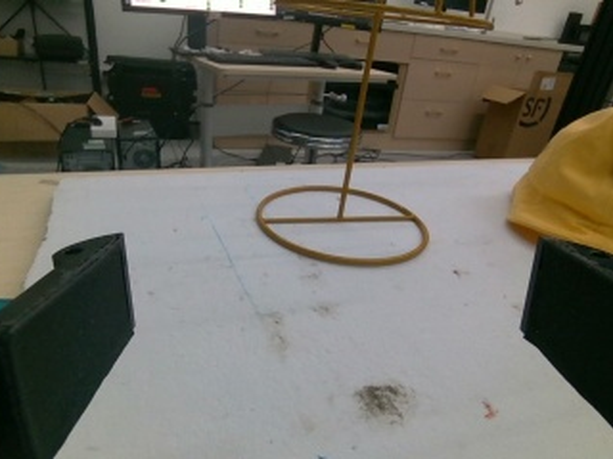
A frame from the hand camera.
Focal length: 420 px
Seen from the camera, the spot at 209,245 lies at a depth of 1.1 ft.
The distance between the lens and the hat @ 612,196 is 1.3 ft.
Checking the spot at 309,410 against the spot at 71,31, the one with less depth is the spot at 309,410.
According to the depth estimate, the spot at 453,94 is 9.9 ft from the camera.
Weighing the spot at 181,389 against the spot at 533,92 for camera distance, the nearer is the spot at 181,389.
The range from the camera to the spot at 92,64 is 8.2 ft.
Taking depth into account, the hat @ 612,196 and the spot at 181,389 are 1.3 ft apart.
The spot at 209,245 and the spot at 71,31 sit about 10.0 ft from each other.
